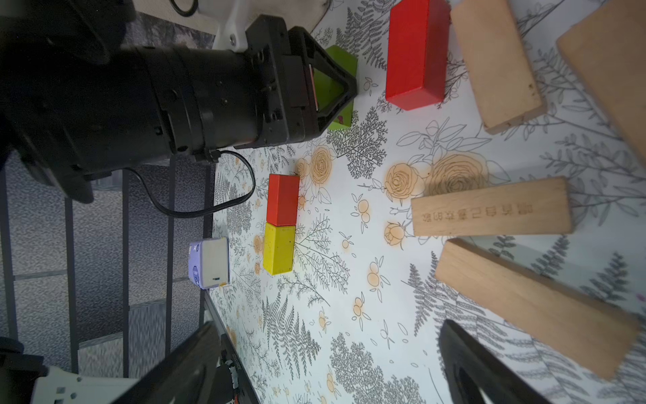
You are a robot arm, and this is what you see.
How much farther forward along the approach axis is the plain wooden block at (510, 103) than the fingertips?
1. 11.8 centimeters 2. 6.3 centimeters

2.

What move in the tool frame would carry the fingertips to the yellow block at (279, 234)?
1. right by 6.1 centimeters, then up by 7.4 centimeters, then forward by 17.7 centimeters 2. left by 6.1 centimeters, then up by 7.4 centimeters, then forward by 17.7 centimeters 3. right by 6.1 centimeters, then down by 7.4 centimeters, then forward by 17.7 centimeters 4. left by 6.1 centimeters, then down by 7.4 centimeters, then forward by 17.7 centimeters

4.

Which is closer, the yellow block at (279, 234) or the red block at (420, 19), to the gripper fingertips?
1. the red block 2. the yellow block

1.

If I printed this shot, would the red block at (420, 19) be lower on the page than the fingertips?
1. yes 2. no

2.

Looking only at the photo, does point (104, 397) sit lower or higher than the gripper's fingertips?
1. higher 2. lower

2.

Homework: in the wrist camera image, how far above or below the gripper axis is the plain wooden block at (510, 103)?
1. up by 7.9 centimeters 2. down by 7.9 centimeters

1.

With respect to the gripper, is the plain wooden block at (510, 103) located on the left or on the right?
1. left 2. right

2.

